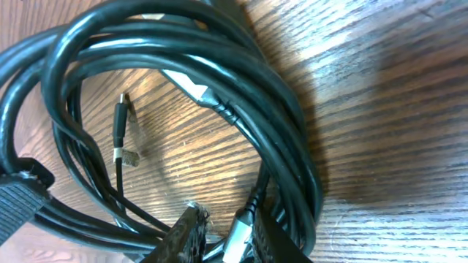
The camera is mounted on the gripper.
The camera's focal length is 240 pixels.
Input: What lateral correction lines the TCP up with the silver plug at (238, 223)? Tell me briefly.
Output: 0.003 m to the right, more or less.
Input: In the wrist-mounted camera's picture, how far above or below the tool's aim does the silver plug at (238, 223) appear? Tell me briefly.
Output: About 0.008 m down.
